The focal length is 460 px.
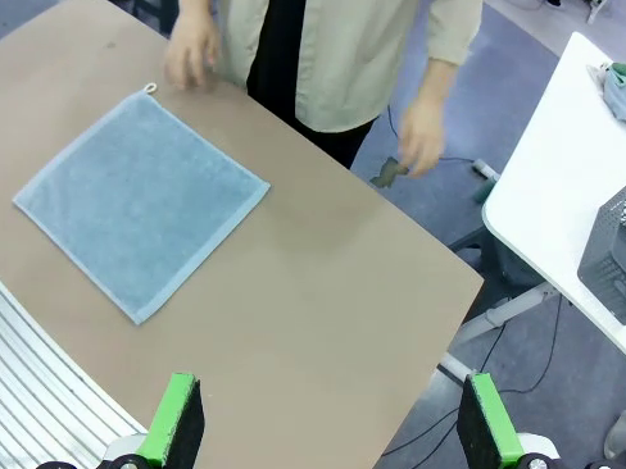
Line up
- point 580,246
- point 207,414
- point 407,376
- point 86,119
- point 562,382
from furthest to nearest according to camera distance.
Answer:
point 562,382 → point 580,246 → point 86,119 → point 407,376 → point 207,414

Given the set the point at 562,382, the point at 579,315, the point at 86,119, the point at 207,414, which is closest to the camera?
the point at 207,414

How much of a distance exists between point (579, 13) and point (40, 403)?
495.2cm

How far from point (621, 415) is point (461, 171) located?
1.47 meters

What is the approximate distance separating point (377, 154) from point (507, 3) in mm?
2314

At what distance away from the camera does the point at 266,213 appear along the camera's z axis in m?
0.83

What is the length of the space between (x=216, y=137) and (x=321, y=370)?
477 mm

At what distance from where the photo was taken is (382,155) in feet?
6.96

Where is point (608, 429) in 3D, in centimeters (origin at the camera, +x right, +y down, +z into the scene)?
(142.3, 91.9, 176.8)

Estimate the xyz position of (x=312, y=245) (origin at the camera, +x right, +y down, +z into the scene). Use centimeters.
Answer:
(-0.1, 1.9, 82.0)

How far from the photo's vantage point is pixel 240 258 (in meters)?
0.78

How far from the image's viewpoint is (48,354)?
29.53 inches

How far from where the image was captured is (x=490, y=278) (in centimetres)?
153.2

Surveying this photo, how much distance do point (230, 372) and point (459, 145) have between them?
1.96 metres

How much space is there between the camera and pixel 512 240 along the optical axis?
0.95 metres

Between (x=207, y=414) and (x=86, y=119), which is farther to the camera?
(x=86, y=119)

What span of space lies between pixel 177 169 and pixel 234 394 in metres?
0.41

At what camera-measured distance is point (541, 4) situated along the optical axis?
136.62 inches

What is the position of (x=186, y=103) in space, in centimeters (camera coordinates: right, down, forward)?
(-25.5, -26.8, 89.5)

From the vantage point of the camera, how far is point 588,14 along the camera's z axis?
12.248 feet

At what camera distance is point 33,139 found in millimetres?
779

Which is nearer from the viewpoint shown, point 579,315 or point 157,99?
point 157,99

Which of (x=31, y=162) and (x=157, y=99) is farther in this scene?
(x=157, y=99)
